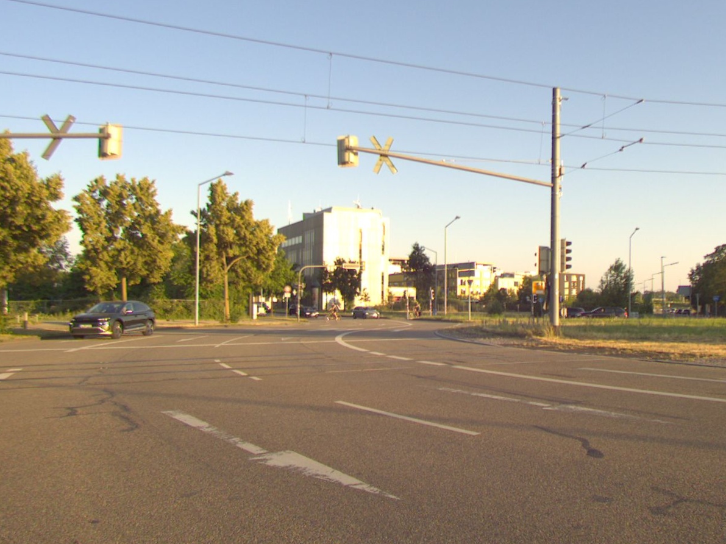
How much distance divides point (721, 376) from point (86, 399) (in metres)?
10.9

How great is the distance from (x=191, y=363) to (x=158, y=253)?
978 inches

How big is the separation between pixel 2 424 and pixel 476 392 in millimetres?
6324

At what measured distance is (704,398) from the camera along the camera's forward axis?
27.4ft

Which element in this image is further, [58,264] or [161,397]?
[58,264]

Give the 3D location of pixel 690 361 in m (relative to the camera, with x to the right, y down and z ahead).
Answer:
(7.43, 1.96, 13.03)

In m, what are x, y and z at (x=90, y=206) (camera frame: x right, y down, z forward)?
(-16.16, -3.74, 38.57)

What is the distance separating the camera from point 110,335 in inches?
1060

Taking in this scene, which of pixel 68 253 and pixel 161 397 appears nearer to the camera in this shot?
pixel 161 397

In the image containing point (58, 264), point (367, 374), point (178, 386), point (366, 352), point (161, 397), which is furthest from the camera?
point (58, 264)

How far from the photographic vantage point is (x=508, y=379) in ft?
36.5

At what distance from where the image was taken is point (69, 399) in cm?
985

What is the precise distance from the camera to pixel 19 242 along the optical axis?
1203 inches

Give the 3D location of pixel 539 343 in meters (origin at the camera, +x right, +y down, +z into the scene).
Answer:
(5.81, 2.29, 19.38)

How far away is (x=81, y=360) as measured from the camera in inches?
663

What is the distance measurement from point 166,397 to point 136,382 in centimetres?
227

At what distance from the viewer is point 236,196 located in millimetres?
47271

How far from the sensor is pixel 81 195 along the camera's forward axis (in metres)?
37.9

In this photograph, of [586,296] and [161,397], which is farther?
[586,296]

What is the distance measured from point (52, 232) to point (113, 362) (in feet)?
48.6

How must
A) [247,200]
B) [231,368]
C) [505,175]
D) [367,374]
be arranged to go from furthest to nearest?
[247,200] > [505,175] > [231,368] > [367,374]

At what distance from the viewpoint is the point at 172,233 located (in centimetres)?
3829

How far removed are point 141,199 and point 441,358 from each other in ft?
93.8
